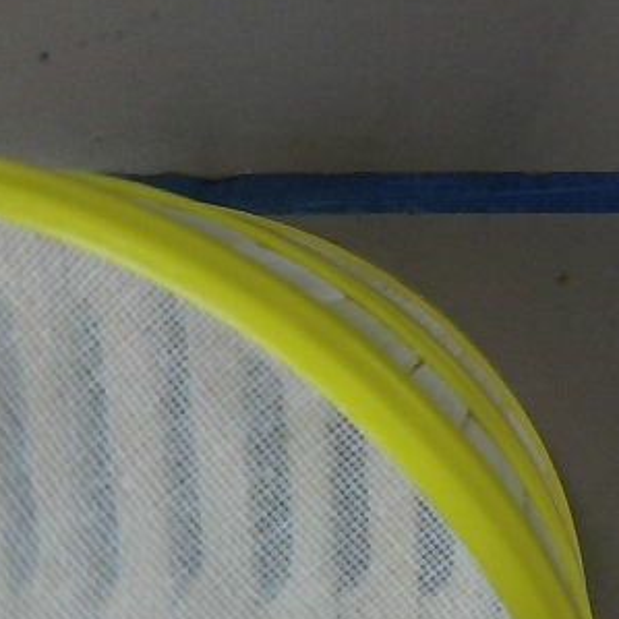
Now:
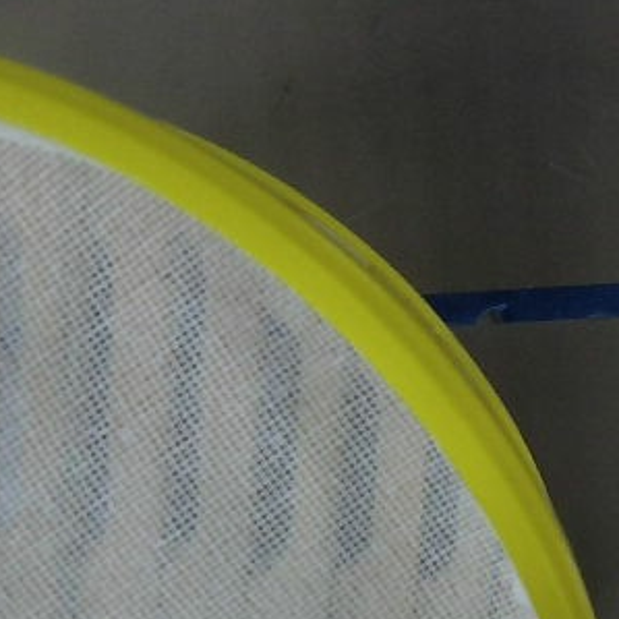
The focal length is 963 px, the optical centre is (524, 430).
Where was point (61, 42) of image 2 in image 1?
out of view
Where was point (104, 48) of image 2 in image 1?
out of view
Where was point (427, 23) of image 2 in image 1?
out of view
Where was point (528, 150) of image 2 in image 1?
out of view
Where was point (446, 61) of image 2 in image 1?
out of view
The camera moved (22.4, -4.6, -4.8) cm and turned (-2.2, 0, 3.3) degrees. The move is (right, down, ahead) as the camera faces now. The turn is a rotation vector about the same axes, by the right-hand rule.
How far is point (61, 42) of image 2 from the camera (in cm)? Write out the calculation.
In image 1: out of view, so can't triangulate
Estimated depth ≈ 27.0 cm
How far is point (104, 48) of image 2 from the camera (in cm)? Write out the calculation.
In image 1: out of view, so can't triangulate
Estimated depth ≈ 27.1 cm
